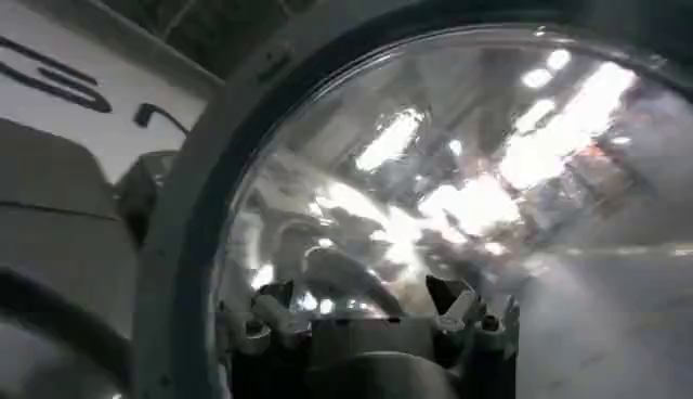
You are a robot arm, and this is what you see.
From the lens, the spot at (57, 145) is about 0.456 metres away.
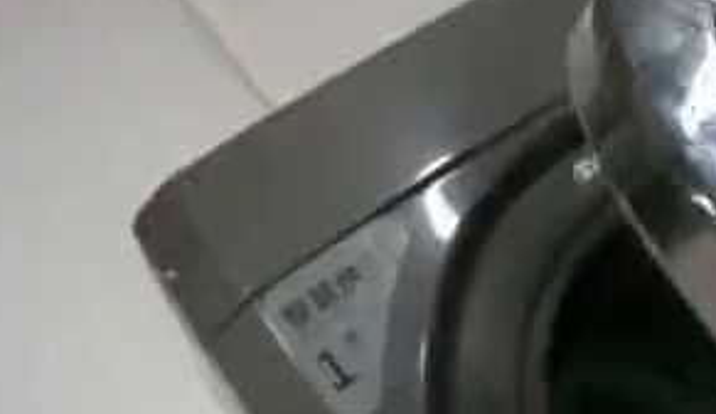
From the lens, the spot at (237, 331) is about 0.625 metres away.
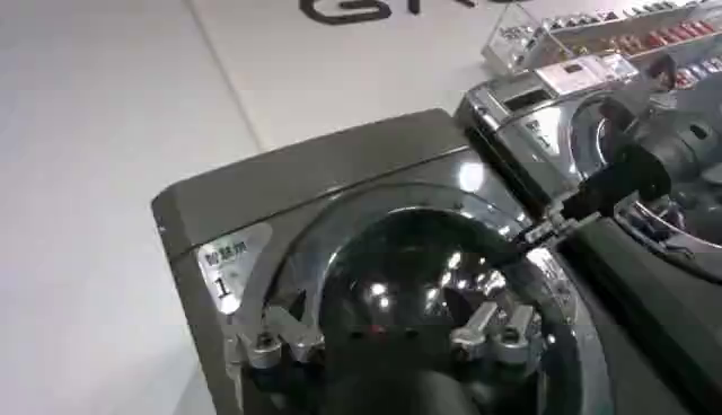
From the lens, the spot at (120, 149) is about 1.579 metres away.
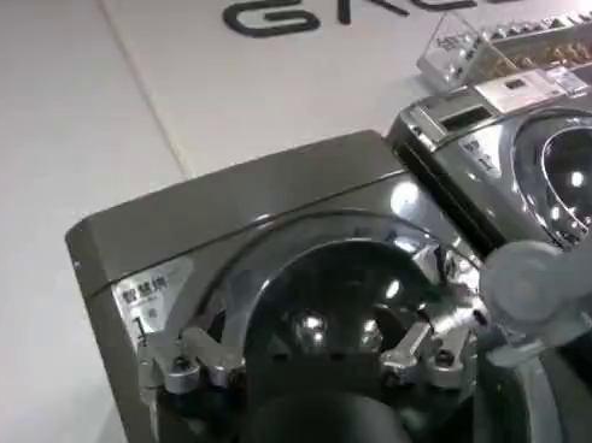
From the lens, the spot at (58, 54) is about 1.953 metres away.
